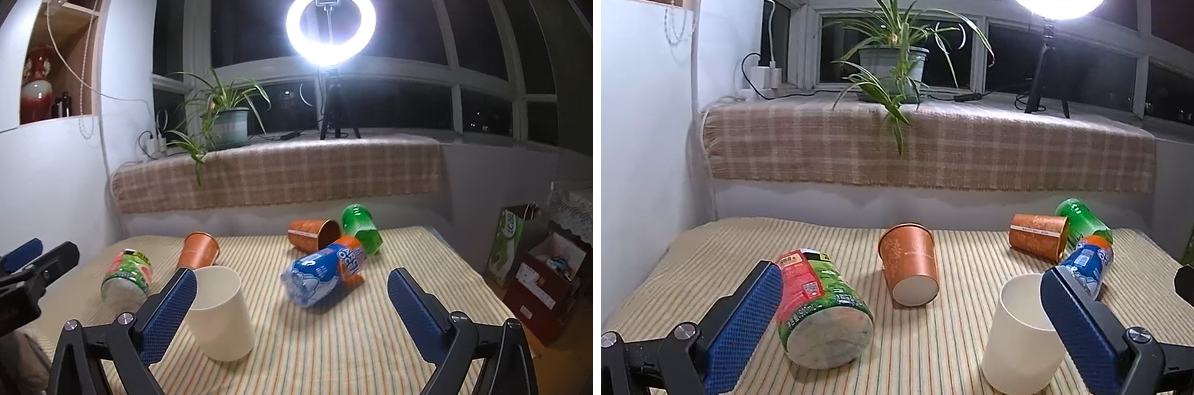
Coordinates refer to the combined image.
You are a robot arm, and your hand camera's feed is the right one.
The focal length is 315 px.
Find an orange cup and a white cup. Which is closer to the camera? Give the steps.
Orange cup: pixel (910, 270), depth ≈ 32.5 cm
White cup: pixel (1022, 338), depth ≈ 19.4 cm
Depths: 19.4 < 32.5
Closer: white cup
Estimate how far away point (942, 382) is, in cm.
23.6
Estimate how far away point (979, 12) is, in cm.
114.3
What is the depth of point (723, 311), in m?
0.073
